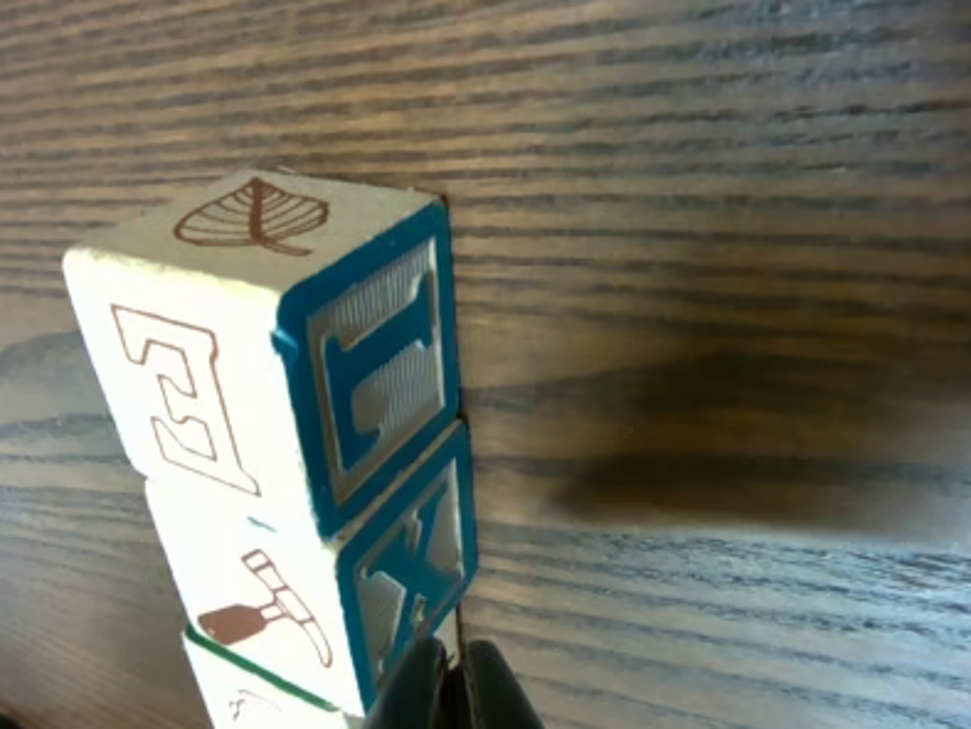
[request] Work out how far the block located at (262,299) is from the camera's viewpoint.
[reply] I'd estimate 74 mm.
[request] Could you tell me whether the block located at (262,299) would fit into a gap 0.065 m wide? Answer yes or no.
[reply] Yes.
